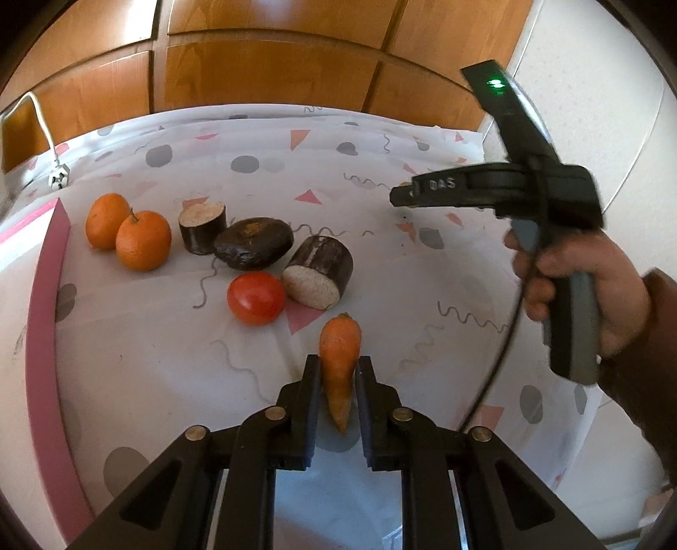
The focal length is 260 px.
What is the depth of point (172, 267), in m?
0.142
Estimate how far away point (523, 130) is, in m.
0.091
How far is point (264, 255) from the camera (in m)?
0.141
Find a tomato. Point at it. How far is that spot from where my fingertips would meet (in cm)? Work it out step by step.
Where the fingertips would meet: pixel (335, 362), depth ≈ 13.1 cm
Tomato: pixel (254, 295), depth ≈ 12.3 cm
Forward = object depth − fingertip depth = 12.3 − 13.1 = -0.8 cm
Right of the fingertips ≈ -3.9 cm
Down from the fingertips ≈ -3.5 cm
Distance = √(forward² + right² + down²) = √((-0.8)² + (-3.9)² + (-3.5)²) = 5.3 cm
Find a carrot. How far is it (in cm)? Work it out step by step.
Pixel: (342, 333)
Edge pixels: (331, 416), (343, 313)
Span in the image = √((343 − 331)² + (416 − 313)²) = 104 px
Physical span ≈ 4.9 cm
Depth = focal length × physical span ÷ span in the image = 260 × 4.9 ÷ 104 = 12.2 cm
